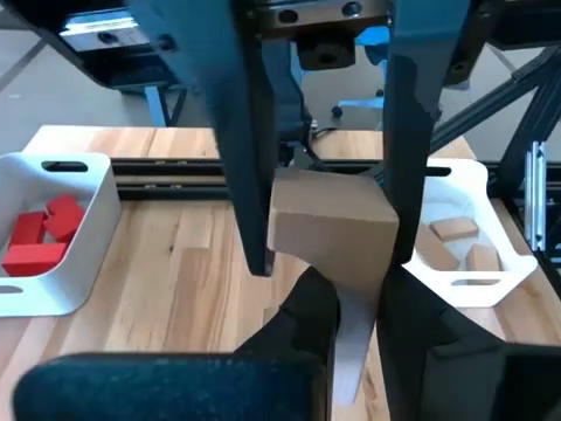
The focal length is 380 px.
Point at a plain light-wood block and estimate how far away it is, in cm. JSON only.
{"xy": [454, 228], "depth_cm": 53.4}
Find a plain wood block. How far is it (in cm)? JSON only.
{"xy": [483, 261], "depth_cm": 48.5}
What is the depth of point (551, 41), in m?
0.130
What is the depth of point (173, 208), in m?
0.546
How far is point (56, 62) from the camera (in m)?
2.685
